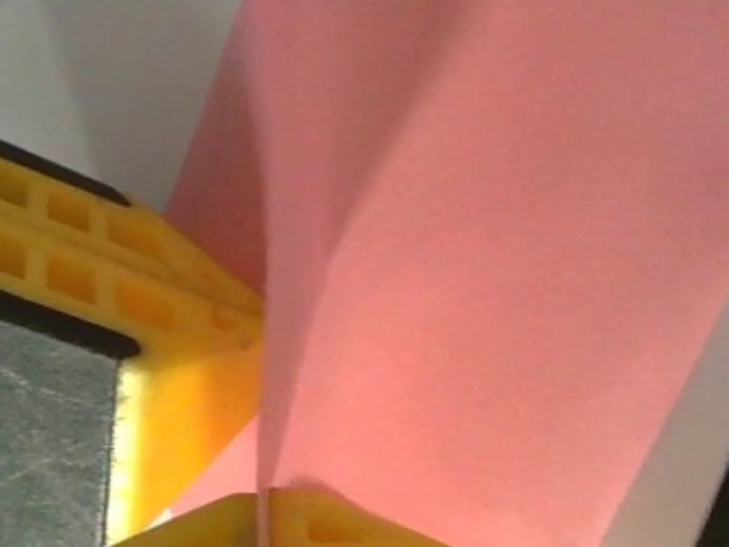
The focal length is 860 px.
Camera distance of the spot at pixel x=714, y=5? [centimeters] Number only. 11
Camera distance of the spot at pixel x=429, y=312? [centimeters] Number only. 13
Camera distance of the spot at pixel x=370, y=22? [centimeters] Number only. 14
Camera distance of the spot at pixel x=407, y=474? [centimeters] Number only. 13
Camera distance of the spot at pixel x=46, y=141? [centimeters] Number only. 19
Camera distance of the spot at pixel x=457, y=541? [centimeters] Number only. 13
